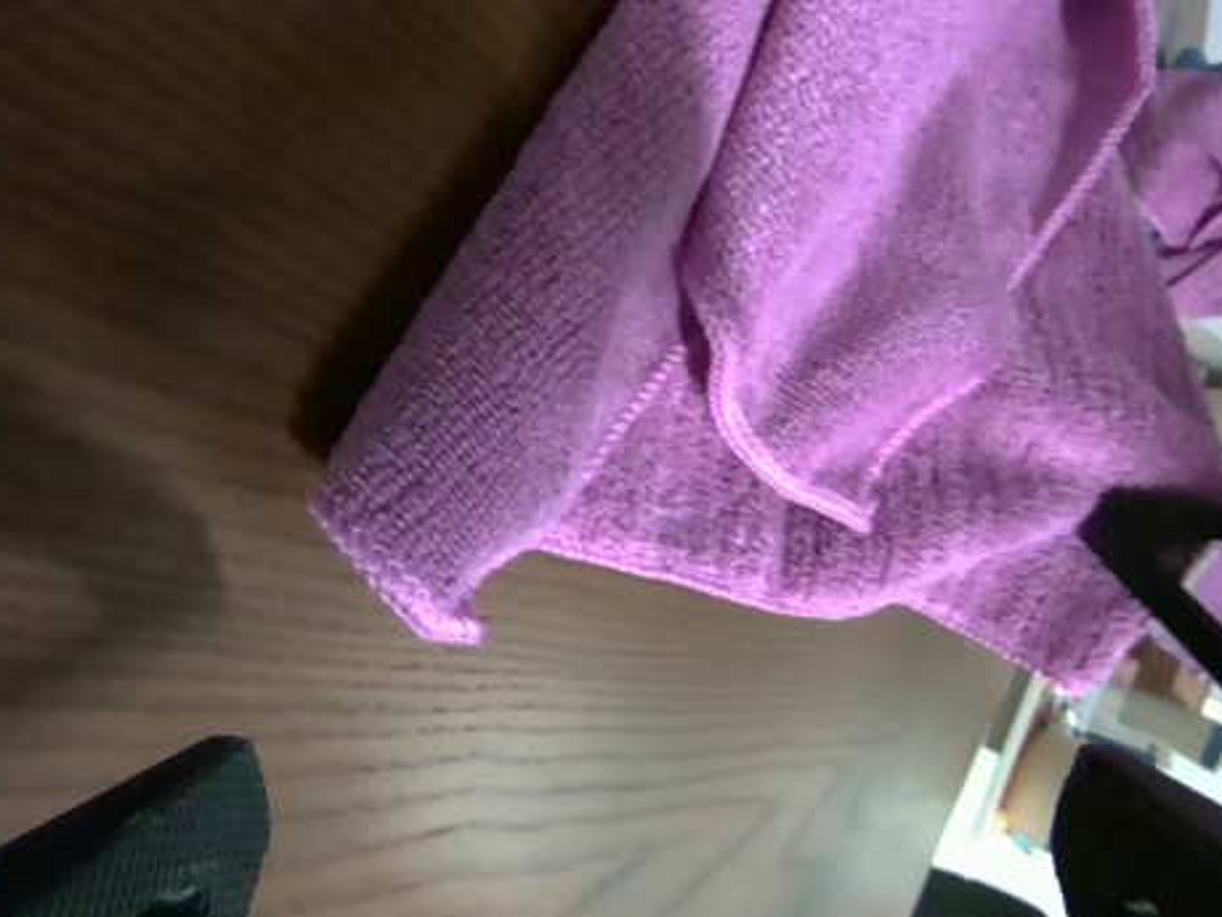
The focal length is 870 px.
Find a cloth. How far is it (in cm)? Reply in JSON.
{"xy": [1210, 136], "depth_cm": 43.4}
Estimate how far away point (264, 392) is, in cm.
11.1
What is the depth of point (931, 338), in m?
0.192
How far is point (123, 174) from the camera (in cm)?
8.9
